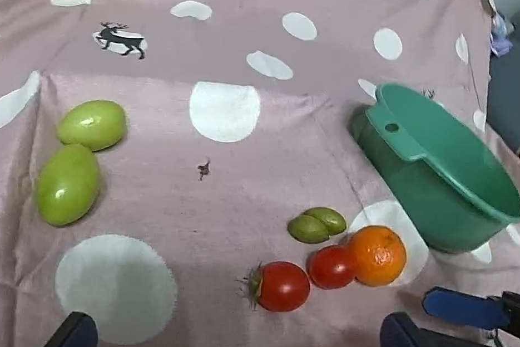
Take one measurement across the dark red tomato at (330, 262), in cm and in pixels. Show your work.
Real size ≈ 2.8 cm
Edges: (325, 247), (339, 288)
Size in the image = √((339 − 325)² + (288 − 247)²) = 43 px
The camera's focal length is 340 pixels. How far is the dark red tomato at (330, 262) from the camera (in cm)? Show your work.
Depth = focal length × real size / size in the image = 340 × 2.8 / 43 = 22.1 cm
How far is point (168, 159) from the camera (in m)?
0.25
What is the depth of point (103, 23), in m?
0.37
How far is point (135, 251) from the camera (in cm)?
19.2
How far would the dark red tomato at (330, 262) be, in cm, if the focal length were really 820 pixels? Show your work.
Depth = focal length × real size / size in the image = 820 × 2.8 / 43 = 53.4 cm
